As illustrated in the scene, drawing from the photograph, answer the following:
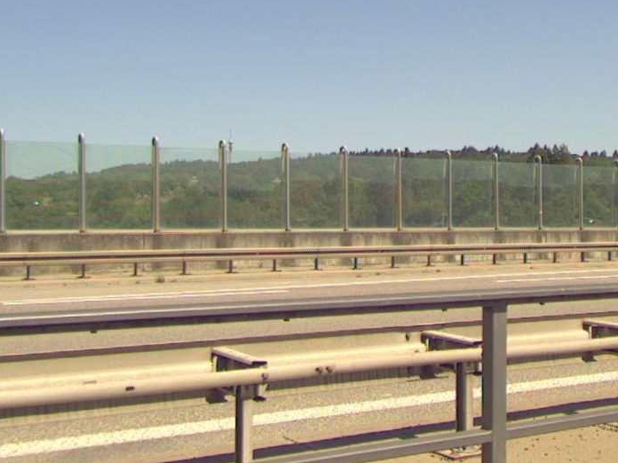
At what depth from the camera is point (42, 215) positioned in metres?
22.8

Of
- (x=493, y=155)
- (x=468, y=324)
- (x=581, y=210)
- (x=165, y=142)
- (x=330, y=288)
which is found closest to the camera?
(x=468, y=324)

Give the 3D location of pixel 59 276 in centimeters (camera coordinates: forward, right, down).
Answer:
(2110, -591, 101)

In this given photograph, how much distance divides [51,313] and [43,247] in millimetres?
8615

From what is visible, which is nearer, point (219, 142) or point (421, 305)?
point (421, 305)

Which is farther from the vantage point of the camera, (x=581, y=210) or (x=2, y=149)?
(x=581, y=210)

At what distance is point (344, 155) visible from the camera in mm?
26774

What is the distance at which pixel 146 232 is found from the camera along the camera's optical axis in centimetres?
2385

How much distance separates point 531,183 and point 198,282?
1530 cm

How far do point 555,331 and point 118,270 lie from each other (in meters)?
17.7

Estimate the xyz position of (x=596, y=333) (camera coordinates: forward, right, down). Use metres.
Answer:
(5.86, 1.94, 0.66)

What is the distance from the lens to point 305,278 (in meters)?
20.8

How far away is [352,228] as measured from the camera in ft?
88.4

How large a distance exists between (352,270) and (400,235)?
468 cm

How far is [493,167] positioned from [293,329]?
20.1m

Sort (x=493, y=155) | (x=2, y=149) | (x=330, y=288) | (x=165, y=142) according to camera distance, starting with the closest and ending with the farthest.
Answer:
(x=330, y=288), (x=2, y=149), (x=165, y=142), (x=493, y=155)

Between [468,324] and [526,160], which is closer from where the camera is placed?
[468,324]

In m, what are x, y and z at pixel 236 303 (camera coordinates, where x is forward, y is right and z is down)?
(14.68, -1.20, 1.15)

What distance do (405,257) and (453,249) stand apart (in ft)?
7.55

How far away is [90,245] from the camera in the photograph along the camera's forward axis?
21.9 m

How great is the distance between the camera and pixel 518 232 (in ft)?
99.2

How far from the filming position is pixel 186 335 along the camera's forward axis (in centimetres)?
1043

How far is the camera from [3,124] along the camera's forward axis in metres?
22.1
